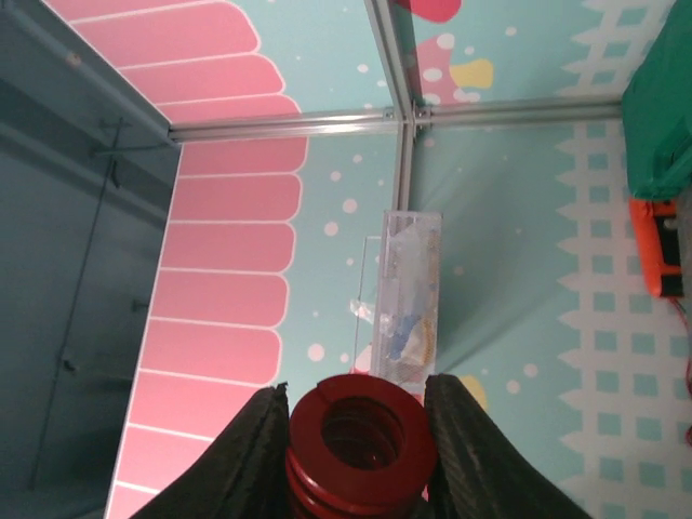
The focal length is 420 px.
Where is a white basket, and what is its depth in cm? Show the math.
Location: (404, 341)
Endpoints: (378, 300), (437, 304)
Size in pixels = √((437 − 378)² + (304 − 300)²) = 59 px
Real size ≈ 8.4 cm
Depth = focal length × real size ÷ size in pixels = 420 × 8.4 ÷ 59 = 59.8 cm
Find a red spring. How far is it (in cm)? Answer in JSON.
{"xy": [361, 454], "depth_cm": 9.5}
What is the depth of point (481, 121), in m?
0.75
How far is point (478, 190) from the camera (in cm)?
74.3
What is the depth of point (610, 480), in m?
0.58
